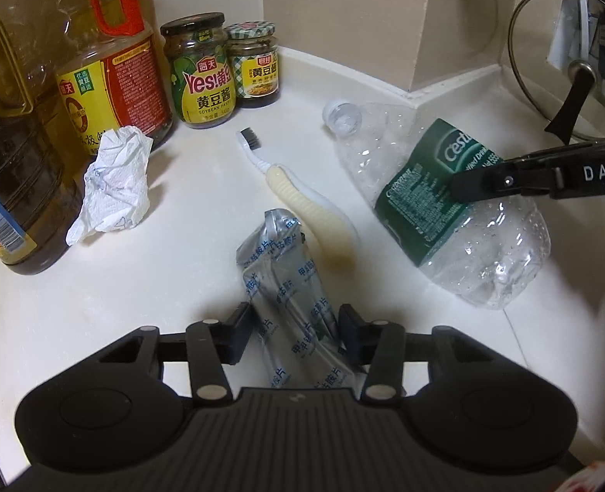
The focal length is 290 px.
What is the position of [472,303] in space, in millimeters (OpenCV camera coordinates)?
(117, 40, 171)

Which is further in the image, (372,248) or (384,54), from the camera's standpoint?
(384,54)

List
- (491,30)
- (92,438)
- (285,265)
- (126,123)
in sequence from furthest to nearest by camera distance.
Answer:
(491,30), (126,123), (285,265), (92,438)

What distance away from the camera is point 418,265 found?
182mm

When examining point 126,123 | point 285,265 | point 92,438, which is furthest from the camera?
point 126,123

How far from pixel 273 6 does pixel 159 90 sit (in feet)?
0.60

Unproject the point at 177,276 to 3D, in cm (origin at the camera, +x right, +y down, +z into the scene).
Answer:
(-8.4, 2.1, 18.1)

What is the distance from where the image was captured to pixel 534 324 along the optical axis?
157mm

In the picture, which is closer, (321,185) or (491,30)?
(321,185)

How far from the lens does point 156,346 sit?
80 millimetres

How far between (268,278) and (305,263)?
0.067 ft

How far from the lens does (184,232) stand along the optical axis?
20.3 cm

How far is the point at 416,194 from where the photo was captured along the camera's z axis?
17.6 centimetres

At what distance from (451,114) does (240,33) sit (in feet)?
0.88

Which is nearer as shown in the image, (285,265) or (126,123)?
(285,265)

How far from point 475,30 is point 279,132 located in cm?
29.8

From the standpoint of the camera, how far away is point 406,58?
0.682 feet

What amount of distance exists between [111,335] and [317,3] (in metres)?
0.36

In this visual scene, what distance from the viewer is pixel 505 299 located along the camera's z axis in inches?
6.28

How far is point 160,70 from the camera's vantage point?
0.23 metres

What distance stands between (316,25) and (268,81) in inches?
3.44

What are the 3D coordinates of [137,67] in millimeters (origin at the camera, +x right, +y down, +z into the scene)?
(-147, -159, 189)

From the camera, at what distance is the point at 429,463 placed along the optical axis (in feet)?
0.12
